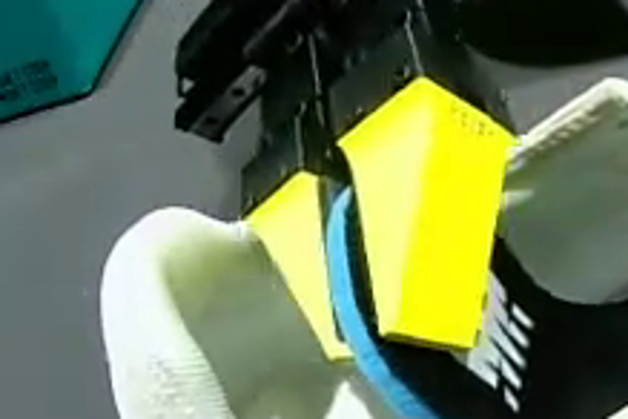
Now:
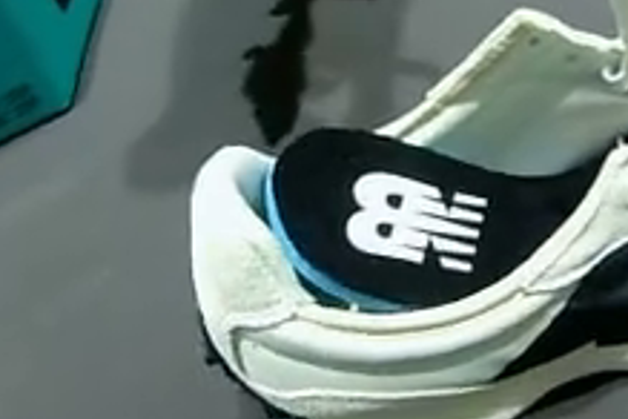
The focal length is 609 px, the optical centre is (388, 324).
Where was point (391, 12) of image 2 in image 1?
hidden
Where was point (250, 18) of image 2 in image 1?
hidden
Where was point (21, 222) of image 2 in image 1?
[9, 211]
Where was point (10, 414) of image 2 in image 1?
out of view
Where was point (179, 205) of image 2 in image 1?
hidden
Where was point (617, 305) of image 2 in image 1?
out of view
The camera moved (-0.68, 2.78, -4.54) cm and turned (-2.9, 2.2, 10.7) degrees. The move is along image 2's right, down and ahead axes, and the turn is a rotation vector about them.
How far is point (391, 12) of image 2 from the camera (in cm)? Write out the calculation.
In image 1: hidden, so can't triangulate
Depth ≈ 36.8 cm
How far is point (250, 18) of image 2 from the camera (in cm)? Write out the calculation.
In image 1: hidden, so can't triangulate
Depth ≈ 39.4 cm
